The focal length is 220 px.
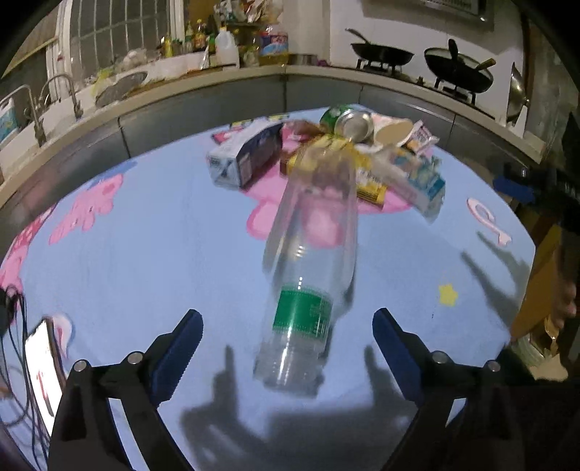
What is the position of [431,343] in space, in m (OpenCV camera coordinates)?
(0.121, 0.079, 0.145)

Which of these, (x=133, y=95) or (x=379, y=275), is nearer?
(x=379, y=275)

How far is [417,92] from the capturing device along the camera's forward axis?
1.728 ft

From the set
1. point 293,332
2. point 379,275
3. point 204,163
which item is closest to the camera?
point 293,332

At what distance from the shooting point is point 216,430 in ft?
0.346

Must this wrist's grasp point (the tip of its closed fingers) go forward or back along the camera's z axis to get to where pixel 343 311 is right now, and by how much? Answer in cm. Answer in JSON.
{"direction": "forward", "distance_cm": 3.5}

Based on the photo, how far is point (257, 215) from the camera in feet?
0.747

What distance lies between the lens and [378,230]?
0.720 ft

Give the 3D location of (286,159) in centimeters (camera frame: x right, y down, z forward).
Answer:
(0.0, -10.9, 25.6)

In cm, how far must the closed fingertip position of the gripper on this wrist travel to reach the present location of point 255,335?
4.2

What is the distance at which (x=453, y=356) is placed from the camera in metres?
0.134

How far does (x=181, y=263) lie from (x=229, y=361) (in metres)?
0.101

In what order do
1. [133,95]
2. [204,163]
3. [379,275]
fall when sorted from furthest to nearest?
[133,95]
[204,163]
[379,275]

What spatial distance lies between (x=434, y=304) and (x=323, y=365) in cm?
11.7

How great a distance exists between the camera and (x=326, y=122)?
317mm

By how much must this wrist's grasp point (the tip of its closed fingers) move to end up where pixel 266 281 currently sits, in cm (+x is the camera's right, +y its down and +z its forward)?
(-1.6, -0.9, 5.0)

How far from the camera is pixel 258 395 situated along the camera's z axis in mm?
124

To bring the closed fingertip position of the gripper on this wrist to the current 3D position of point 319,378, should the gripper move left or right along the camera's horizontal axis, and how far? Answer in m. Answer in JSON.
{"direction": "right", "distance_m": 0.023}

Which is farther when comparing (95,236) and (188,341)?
(95,236)

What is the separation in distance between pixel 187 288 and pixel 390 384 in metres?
0.178

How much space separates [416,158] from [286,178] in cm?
18.4

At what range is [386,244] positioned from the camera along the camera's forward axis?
208mm

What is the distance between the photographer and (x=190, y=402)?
116 mm

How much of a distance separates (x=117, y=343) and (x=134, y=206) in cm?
18.8

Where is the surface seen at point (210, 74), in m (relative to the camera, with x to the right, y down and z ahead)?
(-0.268, -0.617, 0.567)

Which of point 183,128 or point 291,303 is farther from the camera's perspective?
point 183,128

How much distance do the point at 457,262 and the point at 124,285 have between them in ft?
1.144
